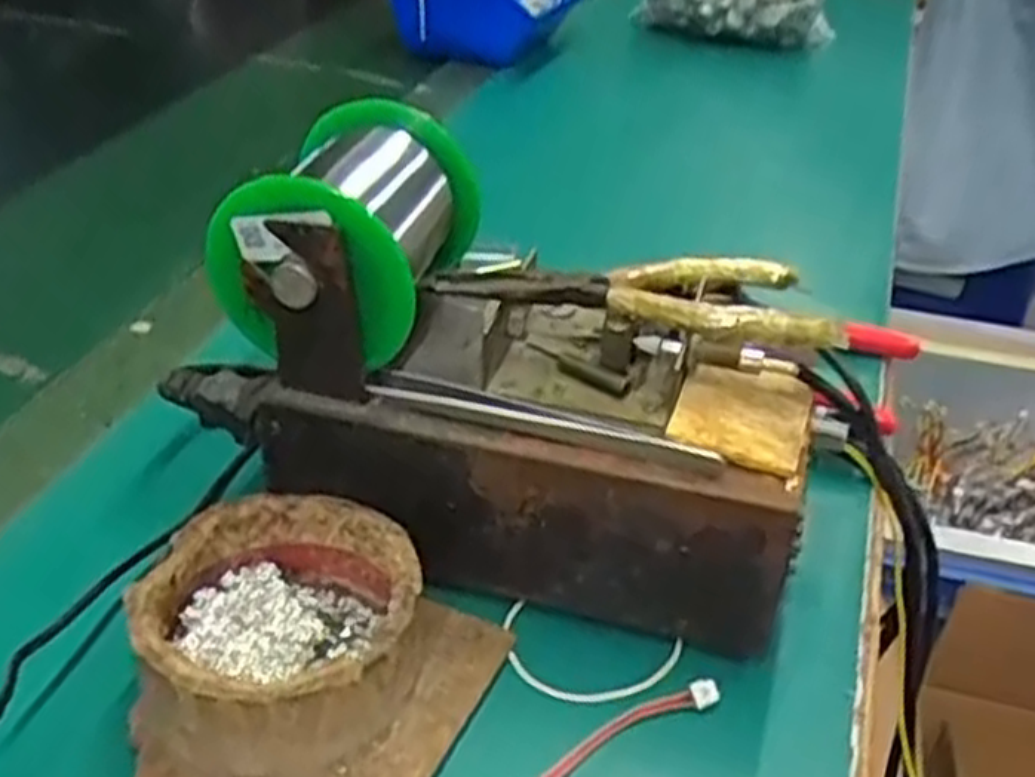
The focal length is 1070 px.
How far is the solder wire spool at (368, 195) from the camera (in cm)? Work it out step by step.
Opposite edges: (242, 333), (461, 149)
True size: about 9.7 cm
Size in the image = sqrt((461 - 242)^2 + (333 - 149)^2) = 286 px
Distance from the camera = focal length * true size / size in the image = 1070 * 9.7 / 286 = 36.3 cm
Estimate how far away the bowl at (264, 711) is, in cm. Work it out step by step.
Opposite edges: (126, 593), (421, 591)
True size: about 9.1 cm
Size in the image = sqrt((421 - 126)^2 + (593 - 591)^2) = 295 px
Distance from the camera = focal length * true size / size in the image = 1070 * 9.1 / 295 = 33.0 cm
